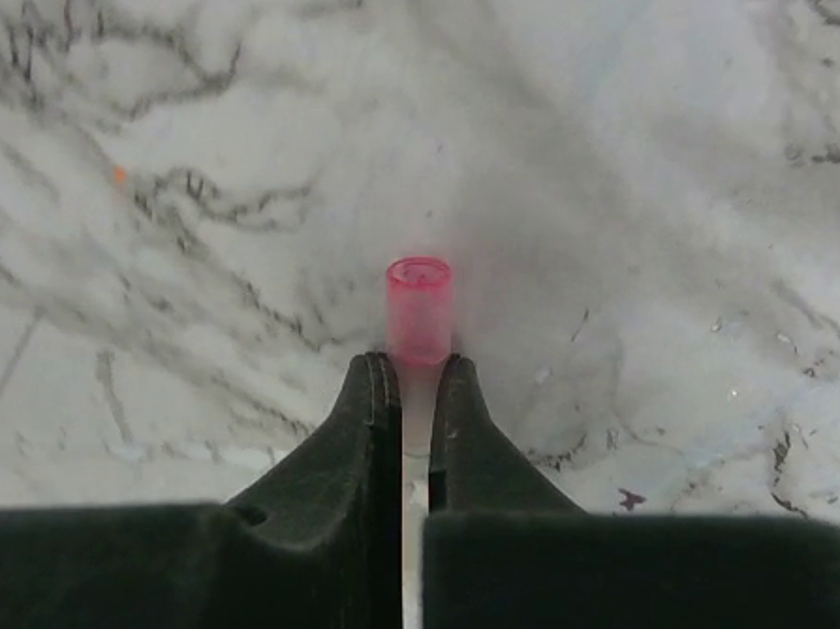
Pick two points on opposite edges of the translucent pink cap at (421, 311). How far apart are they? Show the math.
Physical size ~ 1.2 cm
Opposite edges: (388, 311), (451, 311)
Apparent size = 451 - 388 = 63 px
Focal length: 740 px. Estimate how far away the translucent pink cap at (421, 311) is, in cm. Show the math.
Distance from the camera = focal length * physical size / apparent size = 740 * 1.2 / 63 = 14.1 cm
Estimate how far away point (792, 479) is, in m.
0.157
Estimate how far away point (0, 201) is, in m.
0.146
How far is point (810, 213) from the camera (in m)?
0.129
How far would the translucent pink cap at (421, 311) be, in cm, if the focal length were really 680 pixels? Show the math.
Distance from the camera = focal length * physical size / apparent size = 680 * 1.2 / 63 = 13.0 cm
